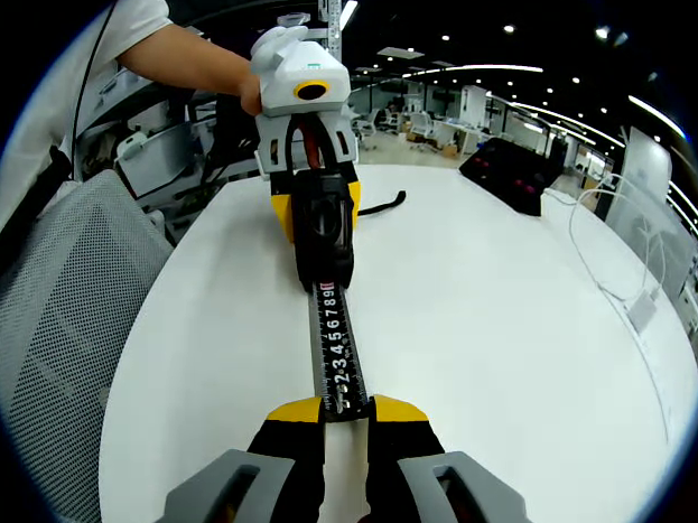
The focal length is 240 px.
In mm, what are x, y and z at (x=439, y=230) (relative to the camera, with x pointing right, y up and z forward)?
(110, 39, 273)

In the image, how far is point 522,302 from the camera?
176 mm

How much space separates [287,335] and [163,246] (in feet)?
0.791

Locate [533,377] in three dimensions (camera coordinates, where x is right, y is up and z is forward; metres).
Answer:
(0.136, -0.082, 0.118)

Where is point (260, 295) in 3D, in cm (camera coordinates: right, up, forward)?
(-7.4, -2.7, 18.8)

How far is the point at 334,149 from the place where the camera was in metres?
0.212

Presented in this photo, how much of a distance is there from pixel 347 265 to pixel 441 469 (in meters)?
0.150

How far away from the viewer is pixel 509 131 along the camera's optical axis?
12.890ft

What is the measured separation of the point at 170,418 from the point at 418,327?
18.8cm

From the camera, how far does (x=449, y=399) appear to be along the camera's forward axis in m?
0.117

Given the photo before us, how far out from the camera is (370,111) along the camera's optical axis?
4744 mm

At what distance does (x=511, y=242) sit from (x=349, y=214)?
0.748 ft

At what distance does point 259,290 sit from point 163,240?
0.198 m

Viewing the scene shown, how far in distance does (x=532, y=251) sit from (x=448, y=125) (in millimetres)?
4094

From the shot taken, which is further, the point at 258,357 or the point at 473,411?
the point at 258,357

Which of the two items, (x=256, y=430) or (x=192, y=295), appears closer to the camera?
(x=256, y=430)

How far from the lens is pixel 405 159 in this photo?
2.993 meters

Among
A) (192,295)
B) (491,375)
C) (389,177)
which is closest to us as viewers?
(491,375)

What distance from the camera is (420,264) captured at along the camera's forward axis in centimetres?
21.9

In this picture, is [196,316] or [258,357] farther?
[196,316]

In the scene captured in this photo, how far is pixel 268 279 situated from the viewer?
8.00 inches

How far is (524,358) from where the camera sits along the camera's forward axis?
0.132 m

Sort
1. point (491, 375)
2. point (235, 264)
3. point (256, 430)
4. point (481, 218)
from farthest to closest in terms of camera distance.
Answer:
point (481, 218) → point (235, 264) → point (491, 375) → point (256, 430)
